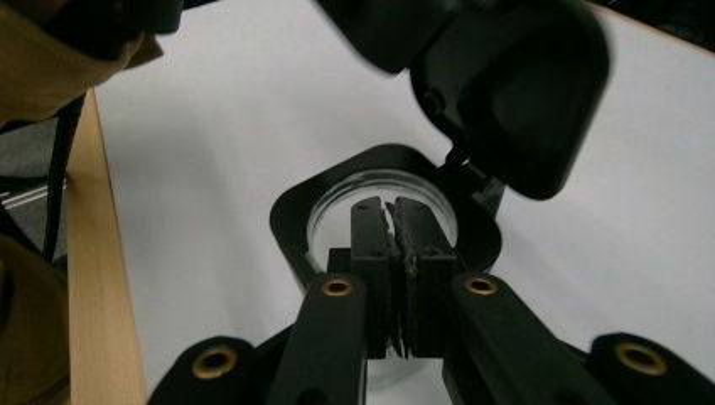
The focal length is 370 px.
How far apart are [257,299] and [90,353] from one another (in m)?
0.105

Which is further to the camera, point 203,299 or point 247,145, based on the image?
point 247,145

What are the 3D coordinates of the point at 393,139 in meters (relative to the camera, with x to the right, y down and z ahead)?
(0.029, -0.049, 0.288)

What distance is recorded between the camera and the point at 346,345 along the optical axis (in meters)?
0.053

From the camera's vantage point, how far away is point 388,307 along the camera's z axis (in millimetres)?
75

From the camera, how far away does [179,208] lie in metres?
0.257

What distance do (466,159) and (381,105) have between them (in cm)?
17.2

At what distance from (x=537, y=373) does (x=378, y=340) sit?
1.34 inches

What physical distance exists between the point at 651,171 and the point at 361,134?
0.682 ft

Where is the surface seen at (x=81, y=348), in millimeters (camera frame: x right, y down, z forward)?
(-163, 87, 216)

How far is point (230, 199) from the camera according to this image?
0.259 m

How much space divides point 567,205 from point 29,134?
1442 millimetres

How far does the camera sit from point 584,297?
0.659 ft

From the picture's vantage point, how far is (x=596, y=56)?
100mm

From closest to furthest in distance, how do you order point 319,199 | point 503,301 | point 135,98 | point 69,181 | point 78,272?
point 503,301
point 319,199
point 78,272
point 69,181
point 135,98

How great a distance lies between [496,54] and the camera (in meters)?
0.123

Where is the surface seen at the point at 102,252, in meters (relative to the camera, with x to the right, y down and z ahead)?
(-0.179, 0.035, 0.256)

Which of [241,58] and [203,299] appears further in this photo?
[241,58]

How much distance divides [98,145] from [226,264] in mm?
190

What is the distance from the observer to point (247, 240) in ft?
0.779

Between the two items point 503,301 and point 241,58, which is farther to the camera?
point 241,58

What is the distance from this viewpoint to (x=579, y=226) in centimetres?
22.9

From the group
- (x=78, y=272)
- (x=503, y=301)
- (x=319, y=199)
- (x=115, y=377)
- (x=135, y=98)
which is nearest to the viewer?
(x=503, y=301)
